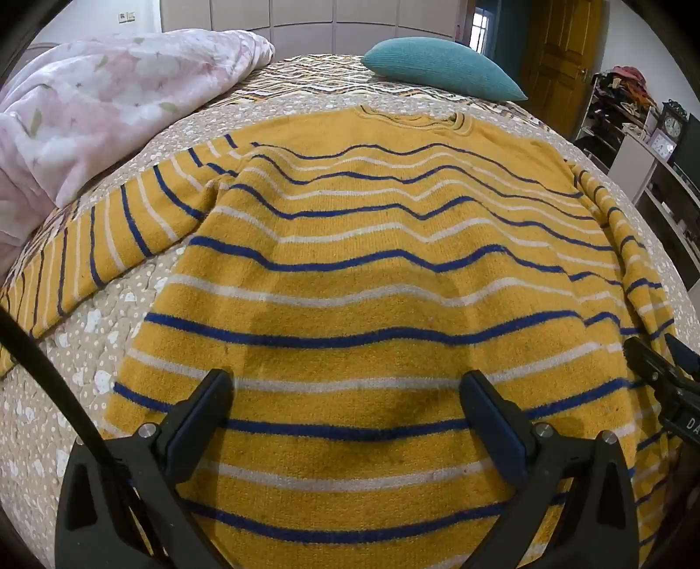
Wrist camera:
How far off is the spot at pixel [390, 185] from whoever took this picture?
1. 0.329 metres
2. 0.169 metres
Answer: 2.
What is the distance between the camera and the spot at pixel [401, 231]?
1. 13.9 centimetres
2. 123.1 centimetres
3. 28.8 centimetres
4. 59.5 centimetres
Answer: 1.
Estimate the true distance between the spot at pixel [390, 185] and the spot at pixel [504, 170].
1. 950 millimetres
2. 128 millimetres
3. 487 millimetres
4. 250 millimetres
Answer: 2.
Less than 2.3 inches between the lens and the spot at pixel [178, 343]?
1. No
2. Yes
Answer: 1.
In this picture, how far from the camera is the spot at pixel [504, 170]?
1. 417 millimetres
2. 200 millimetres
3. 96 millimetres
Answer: 2.
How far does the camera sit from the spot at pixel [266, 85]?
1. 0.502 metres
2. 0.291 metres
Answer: 1.
